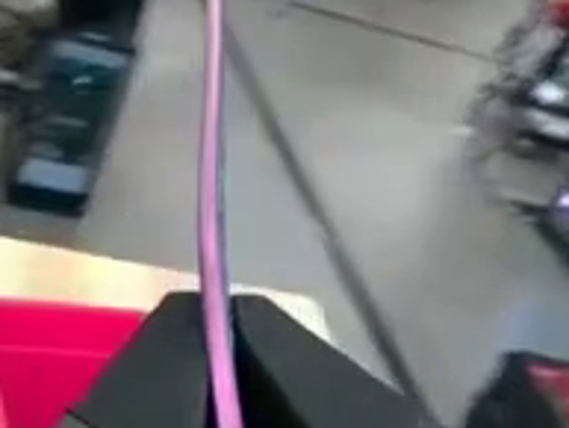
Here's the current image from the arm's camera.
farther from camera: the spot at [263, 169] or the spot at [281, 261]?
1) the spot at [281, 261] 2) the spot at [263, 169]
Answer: 2
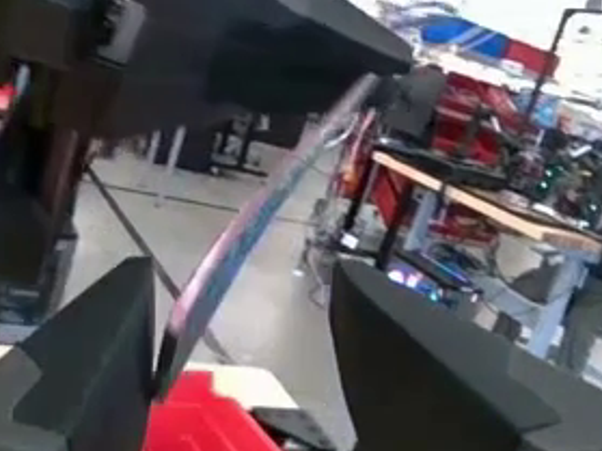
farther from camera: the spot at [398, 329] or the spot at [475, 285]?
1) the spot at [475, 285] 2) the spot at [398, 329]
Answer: 1
